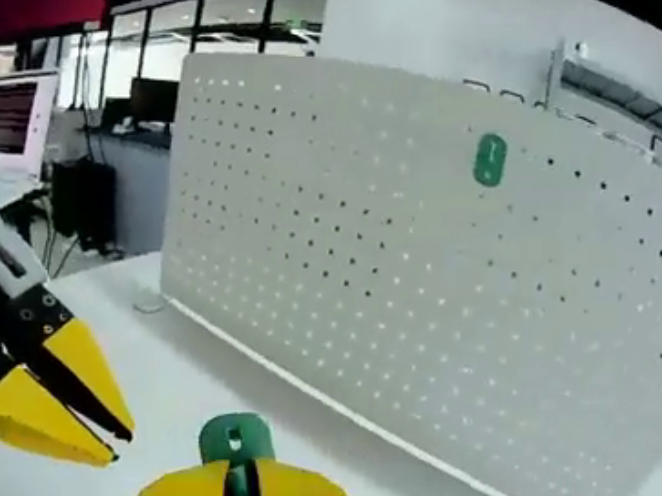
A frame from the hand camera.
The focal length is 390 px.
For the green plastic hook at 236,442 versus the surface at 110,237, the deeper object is the surface at 110,237.
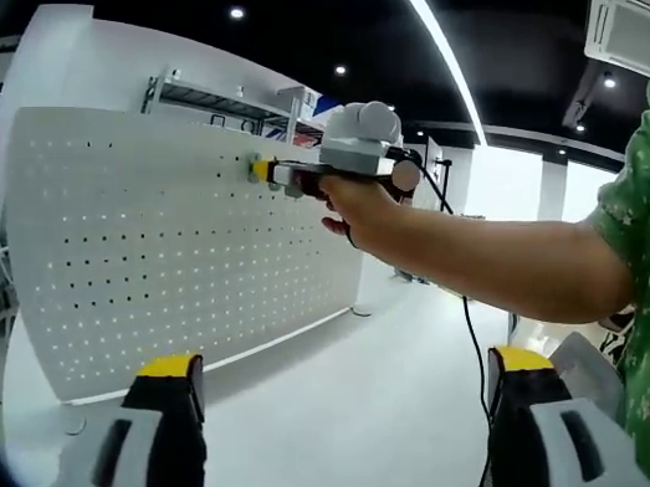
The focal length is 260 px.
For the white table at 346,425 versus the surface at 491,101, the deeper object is the surface at 491,101.
